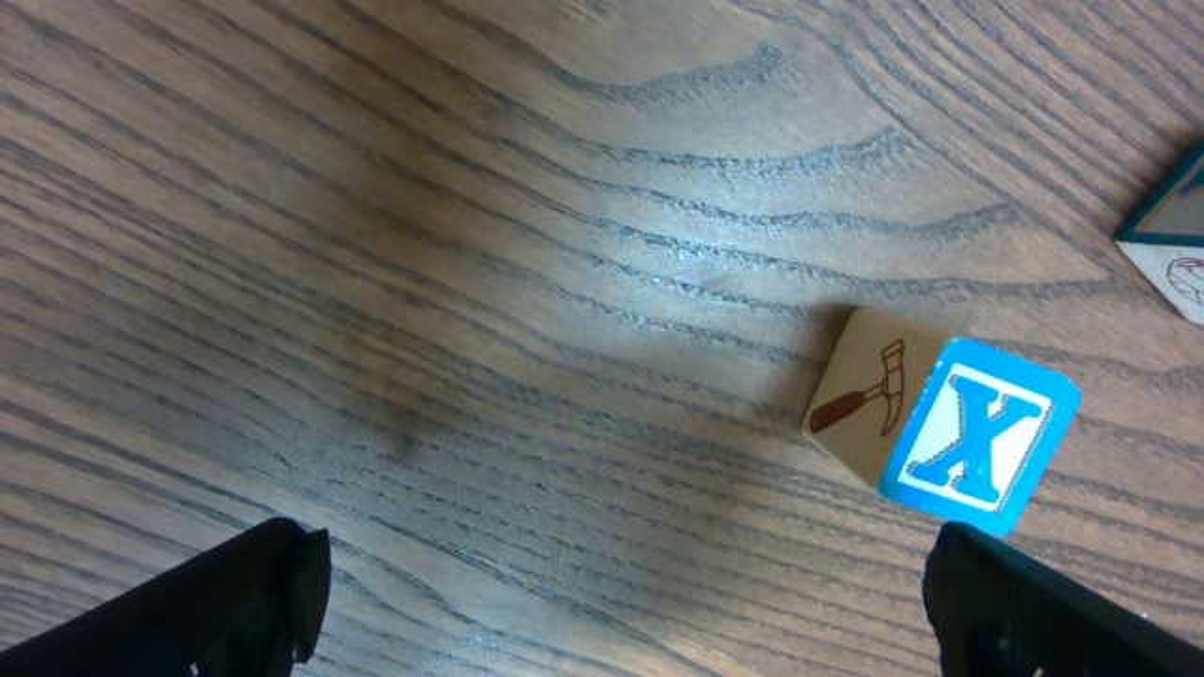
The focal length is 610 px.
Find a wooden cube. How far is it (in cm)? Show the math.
Position in the image: (937, 412)
Endpoints: (903, 502), (971, 340)
Size in pixels = √((971 − 903)² + (502 − 340)²) = 176 px
Actual size ≈ 3.0 cm
Distance from the camera = focal length × actual size ÷ size in pixels = 610 × 3.0 ÷ 176 = 10.4 cm
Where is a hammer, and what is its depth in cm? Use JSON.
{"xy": [838, 410], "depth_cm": 12.4}
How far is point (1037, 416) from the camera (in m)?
0.107
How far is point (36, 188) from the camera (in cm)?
10.7
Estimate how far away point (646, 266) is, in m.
0.124
